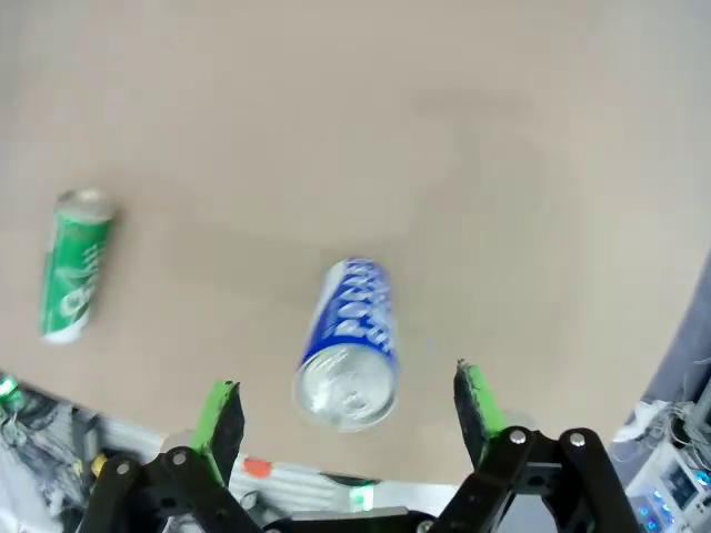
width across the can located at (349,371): 0.045 metres
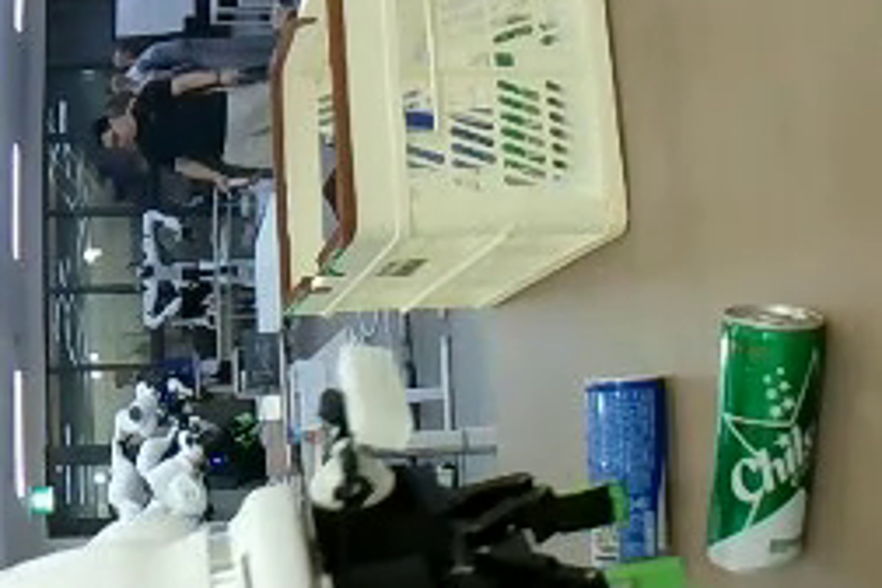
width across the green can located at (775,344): 0.049 metres
